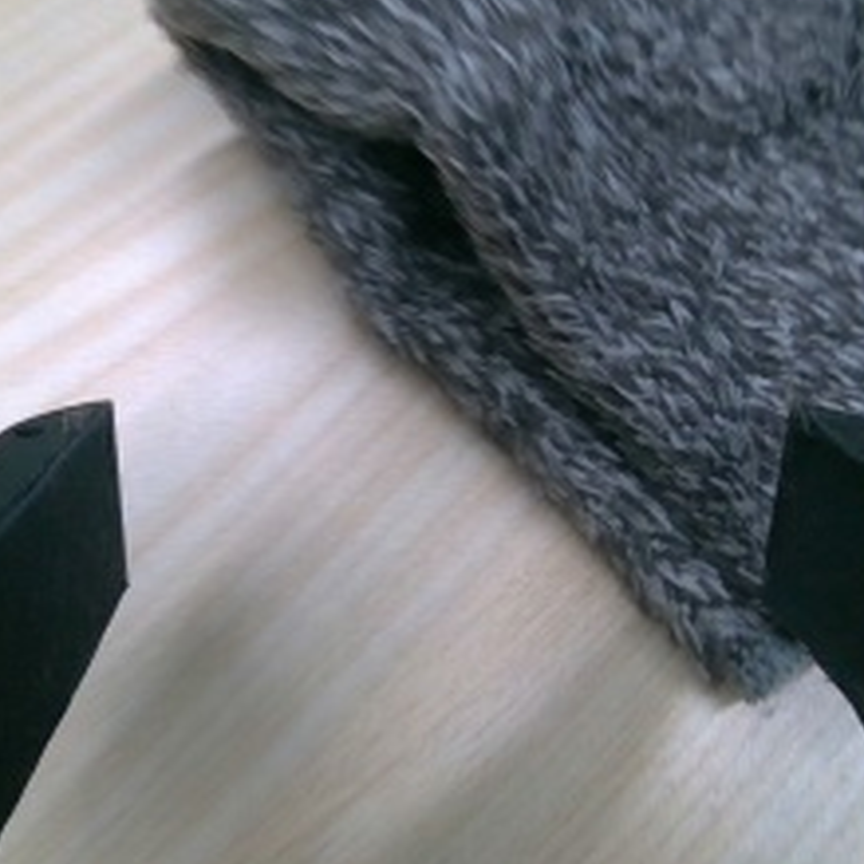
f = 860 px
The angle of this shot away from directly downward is 23 degrees.
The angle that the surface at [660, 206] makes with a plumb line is 65 degrees.
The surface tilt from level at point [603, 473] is 36 degrees.
